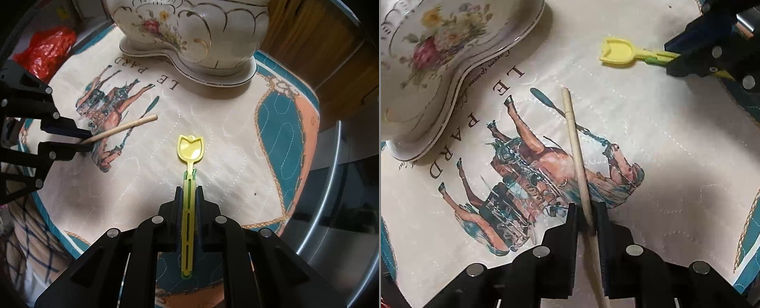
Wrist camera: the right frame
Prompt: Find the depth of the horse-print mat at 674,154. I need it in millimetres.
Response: Depth: 122 mm.

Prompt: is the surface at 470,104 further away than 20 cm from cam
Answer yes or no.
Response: no

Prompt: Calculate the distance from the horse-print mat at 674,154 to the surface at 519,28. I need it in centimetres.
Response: They're about 13.8 cm apart.

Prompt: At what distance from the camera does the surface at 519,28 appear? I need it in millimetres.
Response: Close to 132 mm.

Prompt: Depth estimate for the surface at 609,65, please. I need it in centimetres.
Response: Close to 14.0 cm.

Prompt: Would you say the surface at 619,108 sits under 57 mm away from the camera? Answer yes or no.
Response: no

